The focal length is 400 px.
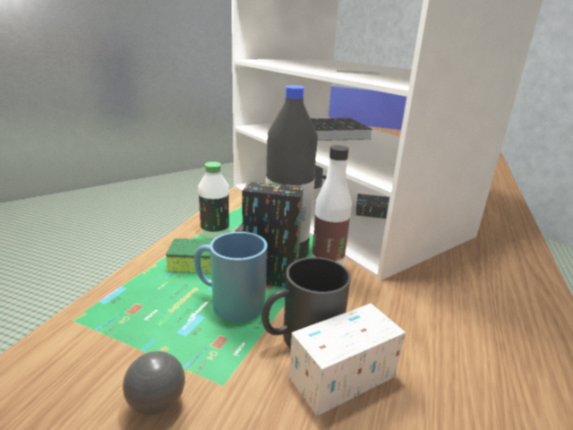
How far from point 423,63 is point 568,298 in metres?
0.477

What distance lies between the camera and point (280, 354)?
0.538m

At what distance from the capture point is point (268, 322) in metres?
0.520

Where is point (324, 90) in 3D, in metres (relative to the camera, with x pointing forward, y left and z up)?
(1.137, -0.109, 0.354)

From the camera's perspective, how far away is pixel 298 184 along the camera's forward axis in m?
0.685

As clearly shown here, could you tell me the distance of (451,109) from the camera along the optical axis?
0.645 metres

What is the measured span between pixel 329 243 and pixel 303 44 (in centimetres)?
61.5

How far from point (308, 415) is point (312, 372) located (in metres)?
0.054

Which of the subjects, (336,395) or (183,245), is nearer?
(336,395)

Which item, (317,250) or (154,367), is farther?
(317,250)

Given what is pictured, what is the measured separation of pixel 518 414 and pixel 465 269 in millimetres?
323

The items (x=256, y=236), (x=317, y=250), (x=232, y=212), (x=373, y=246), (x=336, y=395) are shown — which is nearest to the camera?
(x=336, y=395)

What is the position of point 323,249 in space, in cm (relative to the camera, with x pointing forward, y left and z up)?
(67.7, -6.3, -5.9)

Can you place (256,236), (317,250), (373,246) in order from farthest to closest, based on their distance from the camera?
(373,246) > (317,250) > (256,236)

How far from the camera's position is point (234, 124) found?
1007 millimetres

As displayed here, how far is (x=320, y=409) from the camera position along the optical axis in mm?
452

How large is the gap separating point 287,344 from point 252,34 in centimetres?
72.8

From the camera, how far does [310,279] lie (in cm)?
58.0

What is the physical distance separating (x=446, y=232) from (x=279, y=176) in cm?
36.0

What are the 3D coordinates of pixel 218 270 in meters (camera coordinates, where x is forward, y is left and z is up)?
(0.565, 0.097, -0.078)

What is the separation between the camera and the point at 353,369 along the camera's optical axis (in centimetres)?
45.4

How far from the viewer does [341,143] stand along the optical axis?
90.4cm
